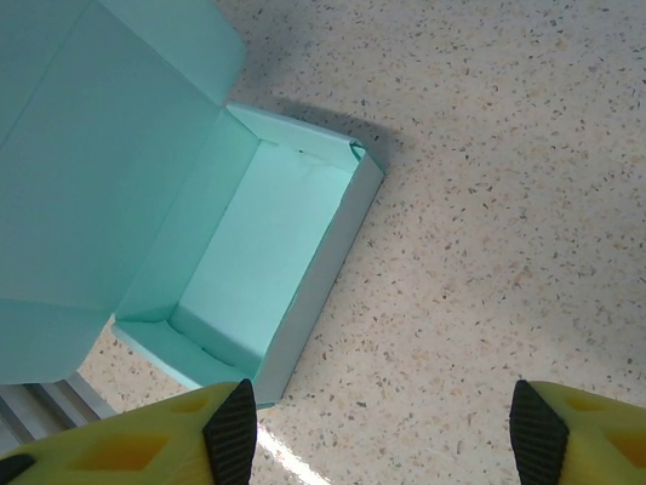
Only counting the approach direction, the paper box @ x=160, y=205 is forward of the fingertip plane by 17.7 cm.
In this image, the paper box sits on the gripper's left.
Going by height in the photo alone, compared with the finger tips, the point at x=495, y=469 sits lower.
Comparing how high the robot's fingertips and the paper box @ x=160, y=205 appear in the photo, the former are lower.
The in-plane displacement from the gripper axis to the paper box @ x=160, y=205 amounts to 12.4 cm to the left and 3.5 cm down.
